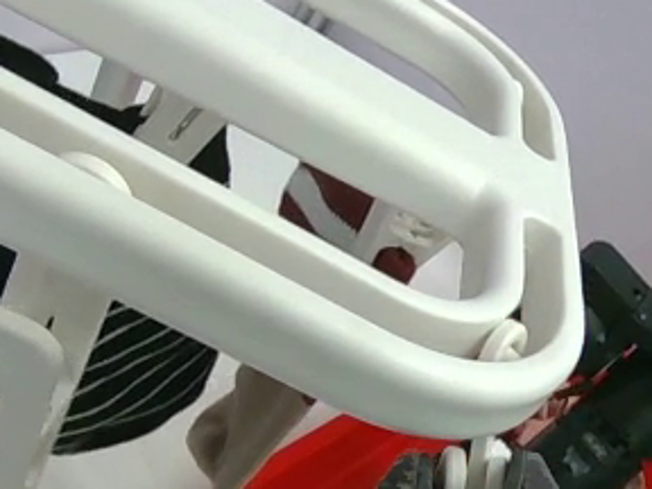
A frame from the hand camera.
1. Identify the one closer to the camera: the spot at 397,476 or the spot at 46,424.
spot at 397,476
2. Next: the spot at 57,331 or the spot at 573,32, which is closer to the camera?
spot at 57,331
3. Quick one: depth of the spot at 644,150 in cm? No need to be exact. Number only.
80
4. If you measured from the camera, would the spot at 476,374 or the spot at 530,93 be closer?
spot at 476,374
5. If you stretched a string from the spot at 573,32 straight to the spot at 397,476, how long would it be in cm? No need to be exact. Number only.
76
